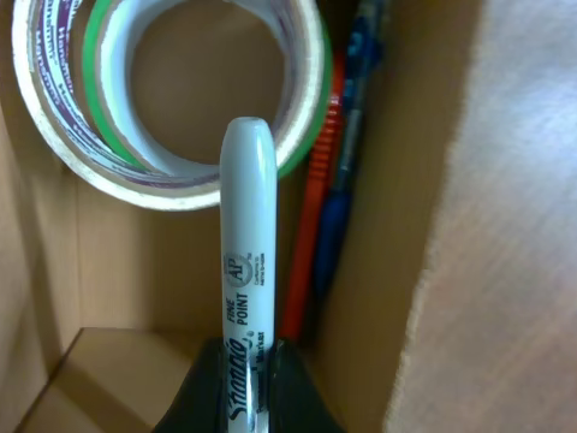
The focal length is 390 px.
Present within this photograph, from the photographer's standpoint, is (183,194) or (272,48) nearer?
(183,194)

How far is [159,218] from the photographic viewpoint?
19.9 cm

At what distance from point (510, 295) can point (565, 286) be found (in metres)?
0.036

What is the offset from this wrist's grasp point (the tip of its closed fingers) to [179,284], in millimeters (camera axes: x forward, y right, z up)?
(116, -50, -3)

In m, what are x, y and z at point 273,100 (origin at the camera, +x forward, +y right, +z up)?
(0.194, -0.008, 0.058)

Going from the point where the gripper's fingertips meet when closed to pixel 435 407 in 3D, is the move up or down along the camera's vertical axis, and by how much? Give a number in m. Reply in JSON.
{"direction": "down", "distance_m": 0.091}

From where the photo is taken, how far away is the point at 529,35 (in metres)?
0.207

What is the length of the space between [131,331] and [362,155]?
157mm

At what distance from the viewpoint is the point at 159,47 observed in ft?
0.586

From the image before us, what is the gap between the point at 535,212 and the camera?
0.770 feet

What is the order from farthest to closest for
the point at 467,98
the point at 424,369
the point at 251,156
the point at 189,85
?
the point at 424,369 → the point at 467,98 → the point at 189,85 → the point at 251,156

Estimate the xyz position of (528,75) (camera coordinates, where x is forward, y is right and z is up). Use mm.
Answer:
(212, 123, 73)

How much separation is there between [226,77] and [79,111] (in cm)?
7.7

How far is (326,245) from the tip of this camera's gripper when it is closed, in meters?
0.102

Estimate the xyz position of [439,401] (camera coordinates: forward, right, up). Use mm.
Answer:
(261, 97, -120)

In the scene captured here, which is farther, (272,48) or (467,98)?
(467,98)

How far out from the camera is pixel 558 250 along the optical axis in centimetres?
24.4

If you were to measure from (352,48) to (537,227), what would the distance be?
162mm

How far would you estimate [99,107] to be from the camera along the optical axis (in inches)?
5.35

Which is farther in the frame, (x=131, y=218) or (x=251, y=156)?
(x=131, y=218)

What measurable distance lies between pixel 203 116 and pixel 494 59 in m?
0.150

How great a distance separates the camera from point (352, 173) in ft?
0.587

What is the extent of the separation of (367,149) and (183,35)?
10.0 cm

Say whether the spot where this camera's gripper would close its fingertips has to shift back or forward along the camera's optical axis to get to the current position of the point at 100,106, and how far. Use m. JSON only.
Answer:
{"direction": "forward", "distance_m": 0.041}

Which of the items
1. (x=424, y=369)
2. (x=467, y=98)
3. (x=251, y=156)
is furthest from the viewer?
(x=424, y=369)

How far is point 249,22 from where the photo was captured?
0.183 m

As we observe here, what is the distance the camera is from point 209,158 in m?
0.196
